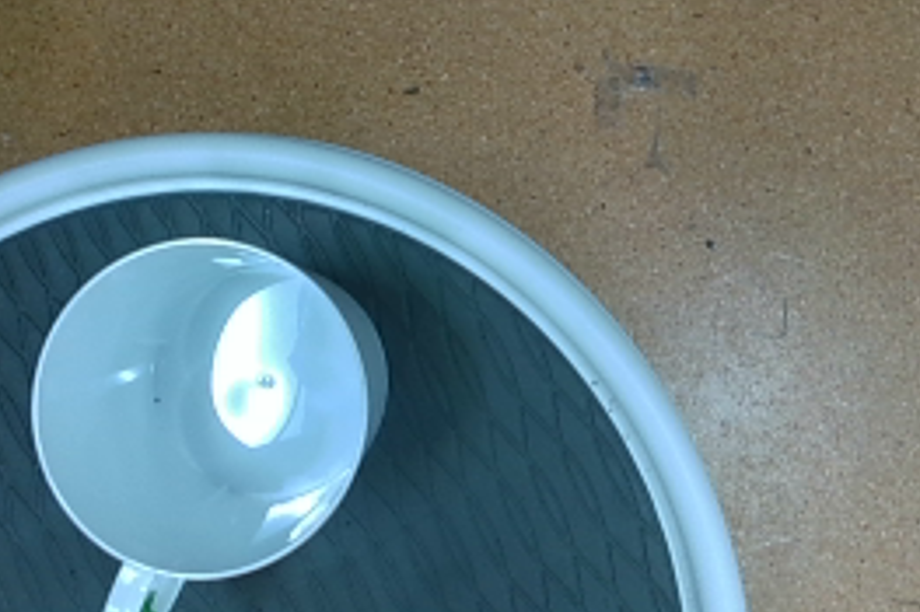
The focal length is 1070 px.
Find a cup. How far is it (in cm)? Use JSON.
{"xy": [211, 379], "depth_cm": 30.2}
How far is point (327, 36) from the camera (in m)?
0.494
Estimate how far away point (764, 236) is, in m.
0.474
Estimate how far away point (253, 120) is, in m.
0.493
